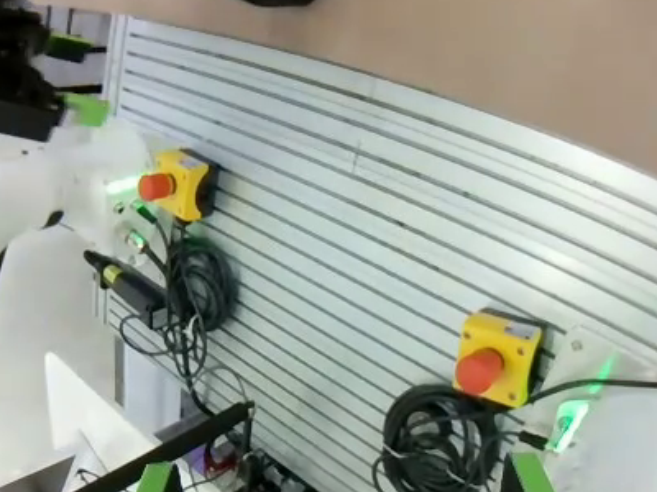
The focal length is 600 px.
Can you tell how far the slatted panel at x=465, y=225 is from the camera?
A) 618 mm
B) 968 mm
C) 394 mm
A
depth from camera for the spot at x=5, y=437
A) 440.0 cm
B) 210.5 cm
B
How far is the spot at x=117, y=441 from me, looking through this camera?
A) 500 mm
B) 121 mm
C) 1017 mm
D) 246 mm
C
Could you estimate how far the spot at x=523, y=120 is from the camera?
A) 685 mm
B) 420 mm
B
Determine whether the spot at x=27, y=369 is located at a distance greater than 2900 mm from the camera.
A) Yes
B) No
B
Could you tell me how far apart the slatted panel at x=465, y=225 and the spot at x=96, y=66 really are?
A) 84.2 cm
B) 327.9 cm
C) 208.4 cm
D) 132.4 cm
C
